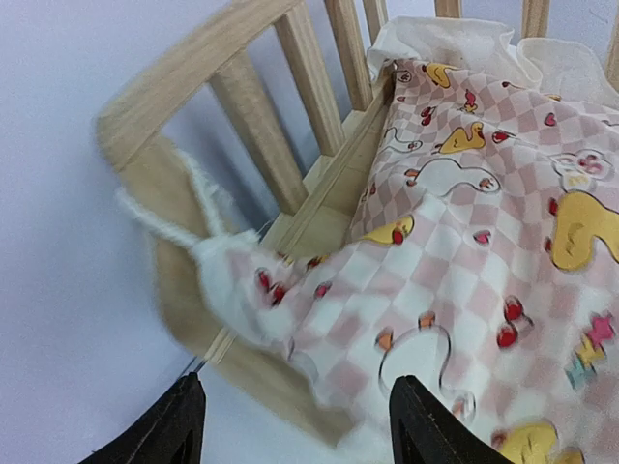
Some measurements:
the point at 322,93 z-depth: 0.262 m
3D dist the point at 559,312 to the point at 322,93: 0.234 m
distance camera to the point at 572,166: 0.138 m
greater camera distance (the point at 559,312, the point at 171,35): the point at 171,35
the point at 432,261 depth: 0.149 m
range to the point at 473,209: 0.162 m
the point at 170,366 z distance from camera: 0.359 m
